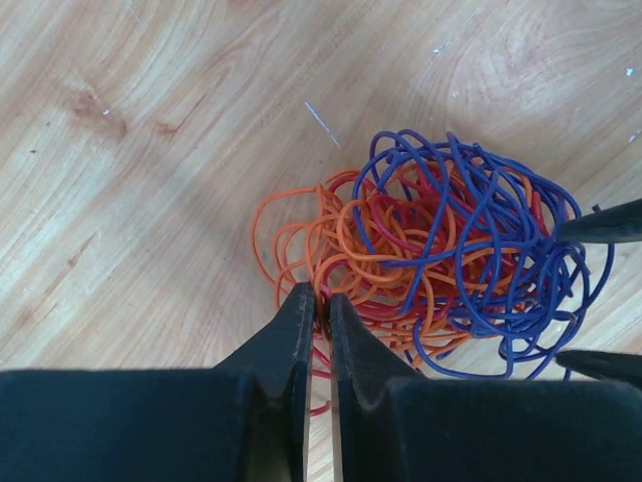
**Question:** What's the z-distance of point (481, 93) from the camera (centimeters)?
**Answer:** 18cm, roughly.

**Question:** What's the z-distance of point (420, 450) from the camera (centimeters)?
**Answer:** 3cm, roughly.

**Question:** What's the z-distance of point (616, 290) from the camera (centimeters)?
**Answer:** 19cm, roughly.

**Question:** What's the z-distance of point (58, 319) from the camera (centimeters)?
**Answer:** 21cm, roughly.

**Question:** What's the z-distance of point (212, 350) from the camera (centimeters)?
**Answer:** 21cm, roughly.

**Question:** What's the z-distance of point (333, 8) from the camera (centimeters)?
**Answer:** 18cm, roughly.

